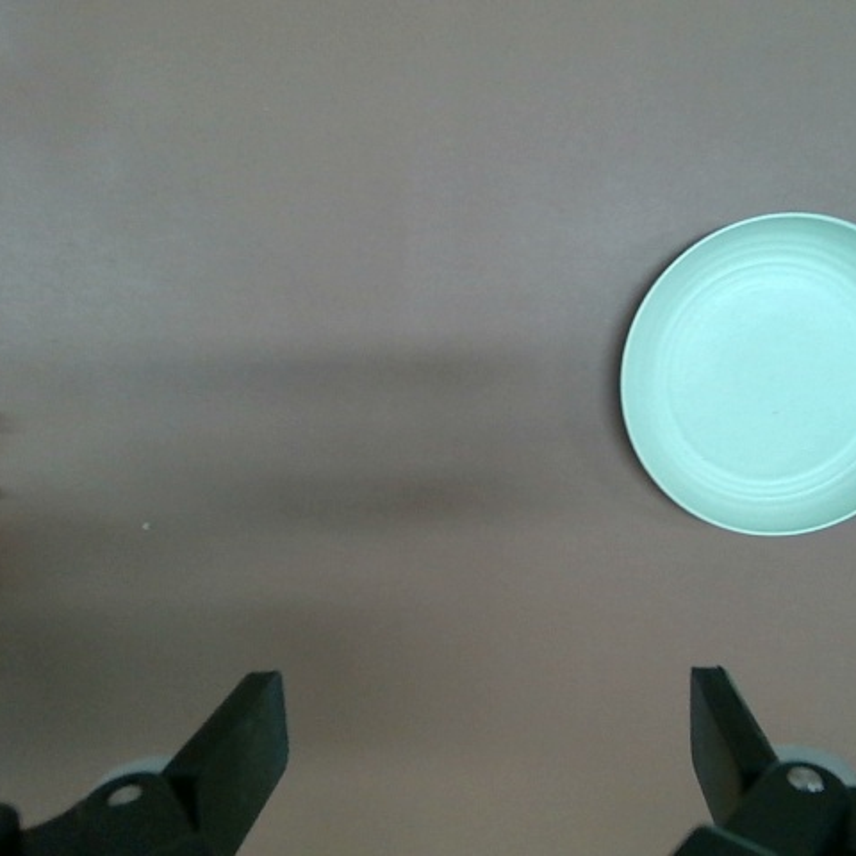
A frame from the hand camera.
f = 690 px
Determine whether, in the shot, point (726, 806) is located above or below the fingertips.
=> below
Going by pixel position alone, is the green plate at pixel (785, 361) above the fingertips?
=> yes
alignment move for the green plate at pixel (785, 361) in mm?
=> 195 to the right, 71 up
